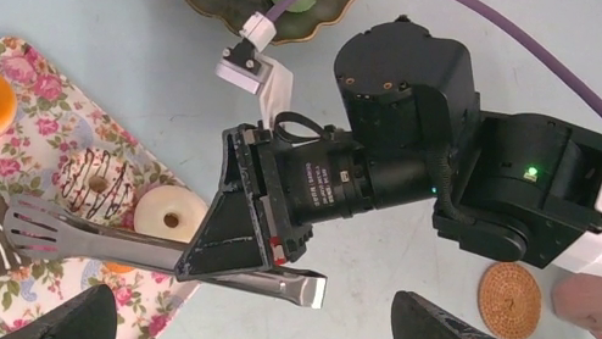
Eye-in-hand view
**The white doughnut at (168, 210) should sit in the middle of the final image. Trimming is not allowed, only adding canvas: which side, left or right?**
Left

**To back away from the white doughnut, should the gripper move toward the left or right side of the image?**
Right

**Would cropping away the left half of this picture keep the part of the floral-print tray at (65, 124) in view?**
No

